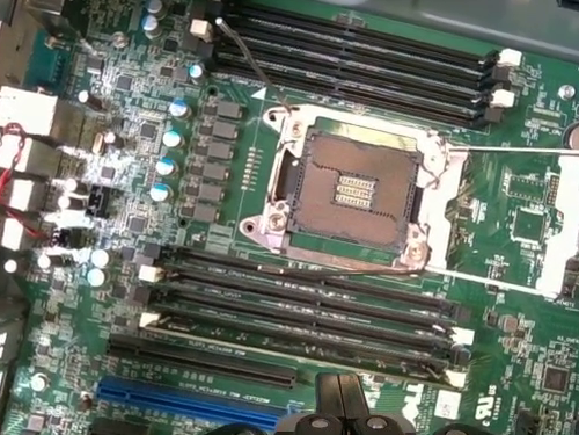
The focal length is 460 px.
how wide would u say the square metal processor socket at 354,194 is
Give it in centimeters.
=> roughly 5.7 cm
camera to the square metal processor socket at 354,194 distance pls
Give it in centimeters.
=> roughly 22.8 cm
